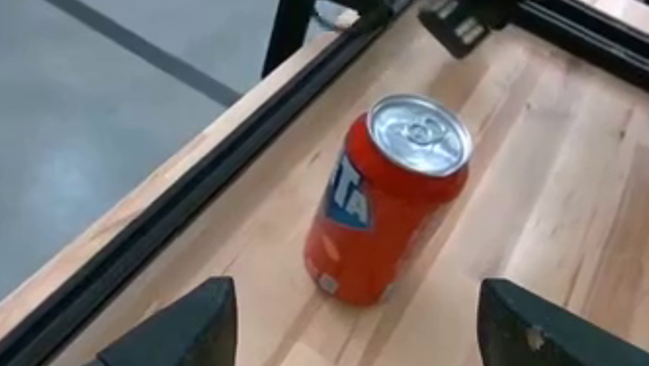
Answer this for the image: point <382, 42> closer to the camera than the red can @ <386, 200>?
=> No.
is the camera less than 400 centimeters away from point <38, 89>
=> Yes.
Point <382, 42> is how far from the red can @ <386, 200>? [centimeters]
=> 30.5
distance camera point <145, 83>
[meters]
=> 1.741
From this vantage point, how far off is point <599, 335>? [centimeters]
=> 8.3
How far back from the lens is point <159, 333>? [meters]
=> 0.080
